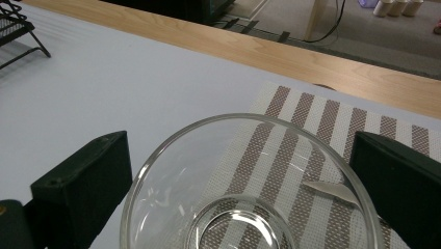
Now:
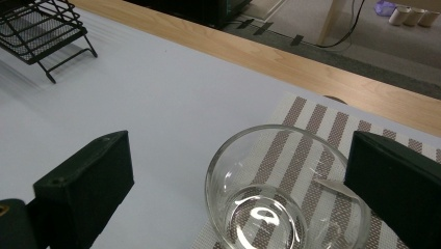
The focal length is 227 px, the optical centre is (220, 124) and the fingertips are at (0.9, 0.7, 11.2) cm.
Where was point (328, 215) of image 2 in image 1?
[323, 227]
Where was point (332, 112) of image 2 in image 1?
[320, 101]
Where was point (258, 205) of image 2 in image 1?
[234, 222]
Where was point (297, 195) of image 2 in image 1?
[284, 204]
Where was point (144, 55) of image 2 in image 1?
[104, 52]
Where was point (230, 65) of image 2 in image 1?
[202, 57]
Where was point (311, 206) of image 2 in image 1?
[302, 217]
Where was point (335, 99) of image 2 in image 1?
[323, 86]
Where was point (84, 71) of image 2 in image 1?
[34, 72]
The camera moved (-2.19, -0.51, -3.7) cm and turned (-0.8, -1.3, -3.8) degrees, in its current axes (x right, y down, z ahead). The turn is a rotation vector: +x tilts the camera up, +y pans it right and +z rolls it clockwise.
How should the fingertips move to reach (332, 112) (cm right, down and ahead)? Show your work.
Match in image 1: (320, 101)
Lens distortion: small
With the camera's turn undone = (320, 101) rotated by (0.8, 1.3, 3.8) degrees = (328, 104)
Parallax in y = 104 − 112 = -8 px, too small to triangulate
Depth by eye ≈ 23.8 cm
Right of the camera ≈ 11.9 cm
Down from the camera ≈ -1.2 cm
Offset = (right, down, depth) − fingertips = (11.9, -1.2, 23.8) − (0.9, 0.7, 11.2) = (11.0, -1.9, 12.6) cm
Between the fingers? no
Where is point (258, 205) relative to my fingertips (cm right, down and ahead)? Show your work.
Match in image 1: (234, 222)
Lens distortion: small
With the camera's turn undone = (234, 222) rotated by (0.8, 1.3, 3.8) degrees = (233, 219)
Parallax in x = 233 − 258 = -25 px
Pixels from centre = 233 − 220 = 13 px
Depth = (focal length × move right − pixels from centre × move ahead) / parallax = (227 × (-2.19) − 13 × (-3.7)) / (-25) = (-497.13 − (-48.1)) / (-25) = -449.03 / (-25) = 18.0 cm
Right of the camera = (x − centre x) × depth / focal length = (258 − 220) × 18.0 / 227 = 3.0 cm
Down from the camera = (y − centre y) × depth / focal length = (205 − 124) × 18.0 / 227 = 6.4 cm
Offset = (right, down, depth) − fingertips = (3.0, 6.4, 18.0) − (0.9, 0.7, 11.2) = (2.1, 5.7, 6.8) cm
Between the fingers? no
